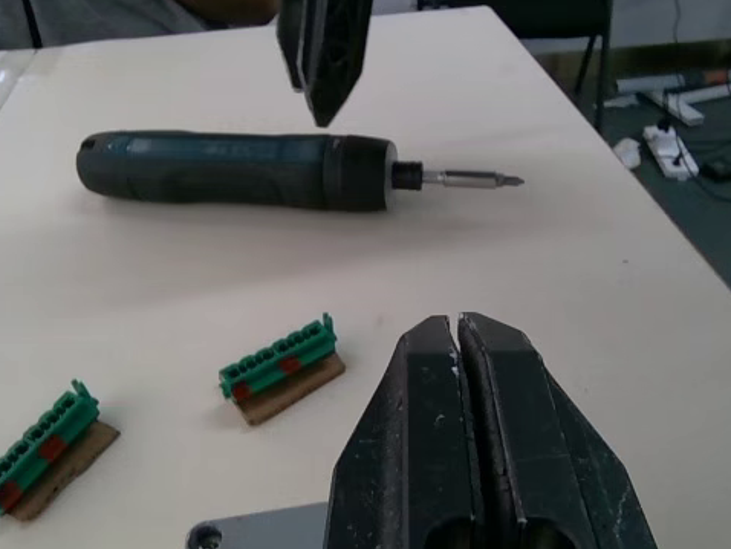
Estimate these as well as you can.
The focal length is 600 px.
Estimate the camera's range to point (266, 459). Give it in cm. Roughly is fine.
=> 21
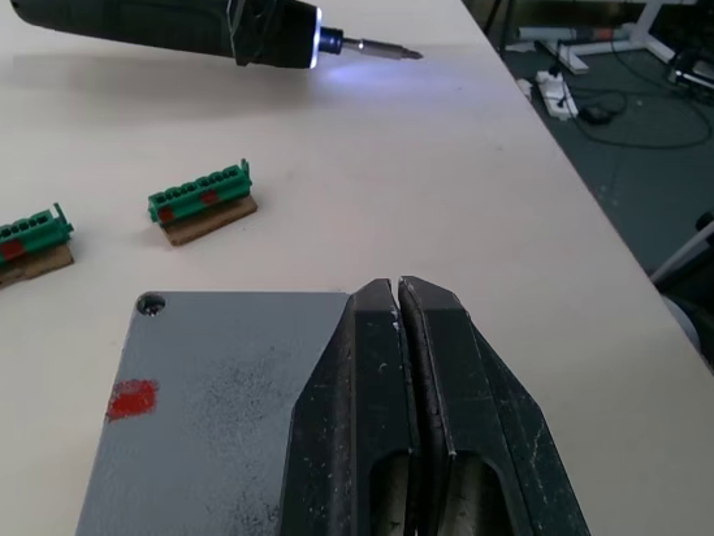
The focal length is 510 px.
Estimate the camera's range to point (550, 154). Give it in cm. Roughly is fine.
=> 28
